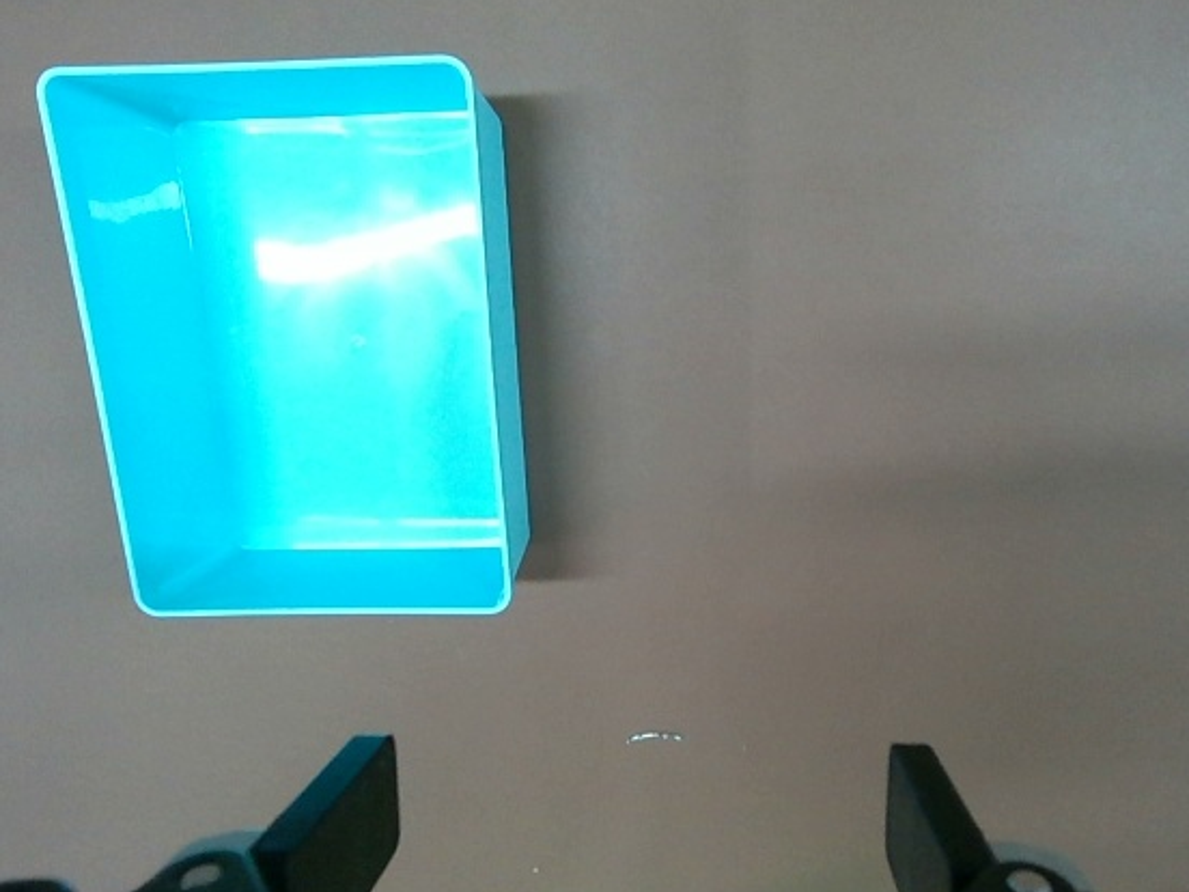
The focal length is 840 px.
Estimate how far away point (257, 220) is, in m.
0.563
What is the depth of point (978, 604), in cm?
62.0
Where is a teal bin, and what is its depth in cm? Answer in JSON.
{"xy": [285, 229], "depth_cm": 56.5}
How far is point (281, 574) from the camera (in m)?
0.575
